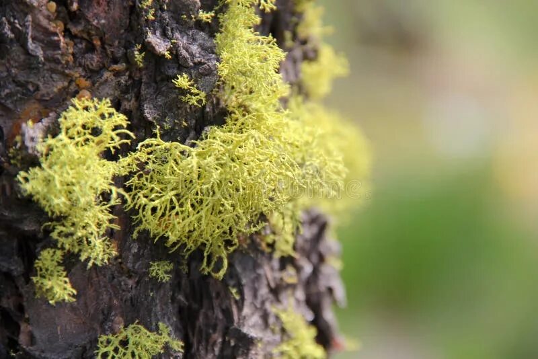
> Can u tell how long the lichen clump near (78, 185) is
about 8.0 centimetres
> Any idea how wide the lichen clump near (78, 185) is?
about 4.2 centimetres
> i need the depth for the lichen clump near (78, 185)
about 28.7 centimetres
